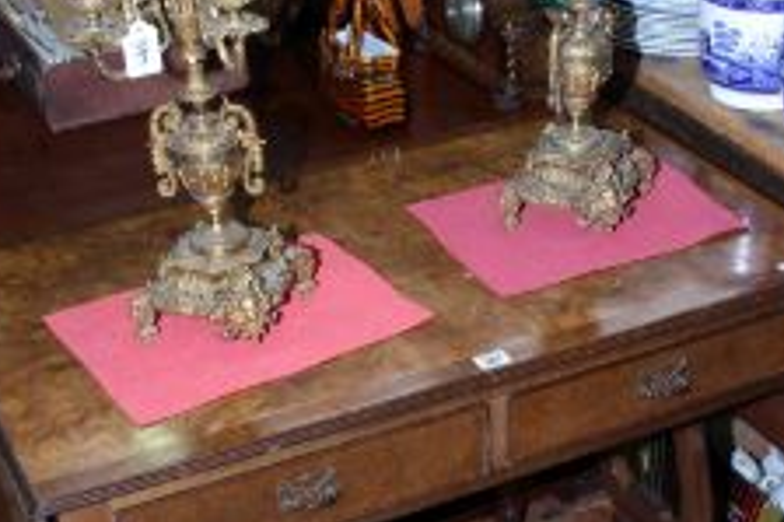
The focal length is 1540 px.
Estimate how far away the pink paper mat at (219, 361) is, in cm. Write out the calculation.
Endpoints: (46, 325), (428, 311)
Real size ≈ 36.4 cm
Size in the image = √((428 - 46)² + (325 - 311)²) = 382 px
Depth = focal length · real size / size in the image = 1540 · 36.4 / 382 = 146.7 cm
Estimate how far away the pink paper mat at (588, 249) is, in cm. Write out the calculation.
Endpoints: (410, 207), (744, 226)
Real size ≈ 35.4 cm
Size in the image = √((744 - 410)² + (226 - 207)²) = 335 px
Depth = focal length · real size / size in the image = 1540 · 35.4 / 335 = 162.7 cm
